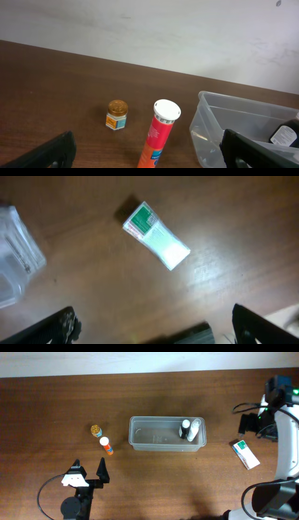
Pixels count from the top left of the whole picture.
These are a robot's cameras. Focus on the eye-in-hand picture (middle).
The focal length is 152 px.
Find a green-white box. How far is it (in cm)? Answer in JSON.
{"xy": [156, 235], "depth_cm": 25.7}
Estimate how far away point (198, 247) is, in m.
0.31
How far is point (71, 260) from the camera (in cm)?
28.2
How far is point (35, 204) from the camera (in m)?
0.24
